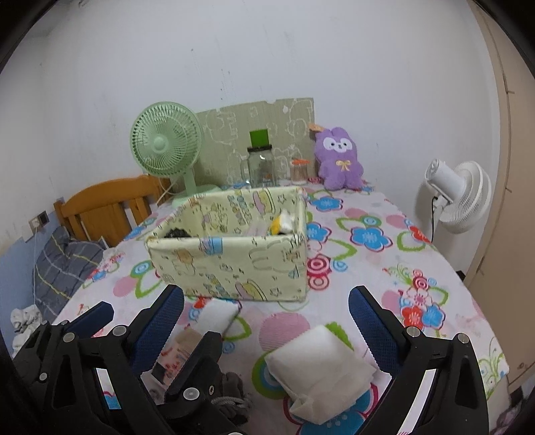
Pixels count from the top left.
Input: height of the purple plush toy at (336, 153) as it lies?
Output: Its top is 149 millimetres up.
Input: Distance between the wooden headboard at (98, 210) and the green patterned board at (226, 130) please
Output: It comes to 755 millimetres.
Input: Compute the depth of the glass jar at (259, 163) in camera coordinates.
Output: Somewhere near 546 millimetres.
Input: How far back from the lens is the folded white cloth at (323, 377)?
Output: I'd estimate 132 millimetres.
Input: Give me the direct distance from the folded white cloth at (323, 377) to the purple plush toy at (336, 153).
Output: It's about 552 millimetres.
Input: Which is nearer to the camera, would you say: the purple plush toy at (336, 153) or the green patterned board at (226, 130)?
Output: The purple plush toy is the nearer one.
